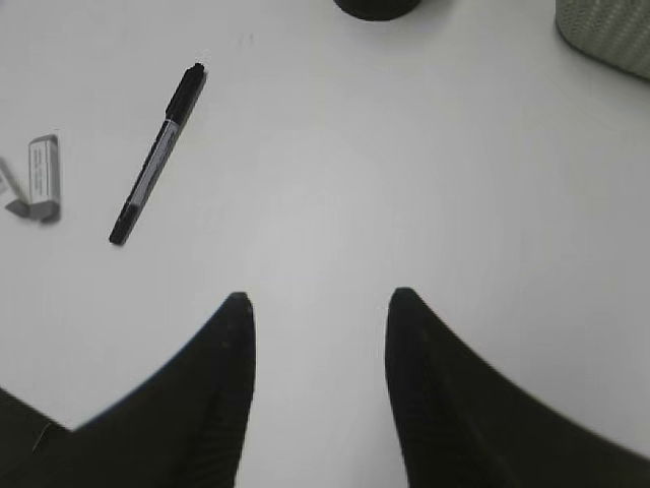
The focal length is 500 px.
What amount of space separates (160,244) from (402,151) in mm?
161

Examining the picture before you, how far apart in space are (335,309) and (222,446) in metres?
0.204

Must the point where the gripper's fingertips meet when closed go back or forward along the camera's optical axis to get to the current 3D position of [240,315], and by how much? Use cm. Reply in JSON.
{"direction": "back", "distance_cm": 1.9}

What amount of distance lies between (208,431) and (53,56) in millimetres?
361

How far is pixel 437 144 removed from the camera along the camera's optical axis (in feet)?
1.025

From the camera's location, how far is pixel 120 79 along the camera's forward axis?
34.4 centimetres

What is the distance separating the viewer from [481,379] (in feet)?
0.265

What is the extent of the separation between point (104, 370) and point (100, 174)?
0.406ft

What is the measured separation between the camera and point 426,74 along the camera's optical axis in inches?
12.84

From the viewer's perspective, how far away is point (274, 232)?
0.306 metres

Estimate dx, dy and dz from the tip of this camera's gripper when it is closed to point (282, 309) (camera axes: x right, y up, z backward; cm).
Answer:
(-2.5, -2.4, -17.2)

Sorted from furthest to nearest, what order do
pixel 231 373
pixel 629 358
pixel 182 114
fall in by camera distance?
1. pixel 182 114
2. pixel 629 358
3. pixel 231 373

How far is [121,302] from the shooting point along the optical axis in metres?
0.303

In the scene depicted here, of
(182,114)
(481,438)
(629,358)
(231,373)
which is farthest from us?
(182,114)

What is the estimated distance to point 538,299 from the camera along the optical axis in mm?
282

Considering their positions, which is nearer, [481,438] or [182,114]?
[481,438]

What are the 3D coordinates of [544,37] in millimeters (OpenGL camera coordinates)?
(141, 122, -326)

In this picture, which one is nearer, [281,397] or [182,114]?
[281,397]

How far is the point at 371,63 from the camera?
332mm

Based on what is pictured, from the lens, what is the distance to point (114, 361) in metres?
0.294

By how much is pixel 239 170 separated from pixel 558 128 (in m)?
0.200

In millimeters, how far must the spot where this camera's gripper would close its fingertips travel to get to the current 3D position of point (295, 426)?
178

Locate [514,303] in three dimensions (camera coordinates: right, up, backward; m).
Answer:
(0.106, -0.044, -0.283)

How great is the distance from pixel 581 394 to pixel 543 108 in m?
0.170

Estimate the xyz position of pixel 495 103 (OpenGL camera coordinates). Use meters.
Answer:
(0.106, 0.077, -0.317)

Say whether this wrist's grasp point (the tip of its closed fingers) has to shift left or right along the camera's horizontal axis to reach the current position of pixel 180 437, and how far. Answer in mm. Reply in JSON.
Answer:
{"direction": "left", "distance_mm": 18}

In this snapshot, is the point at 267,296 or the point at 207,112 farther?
the point at 207,112
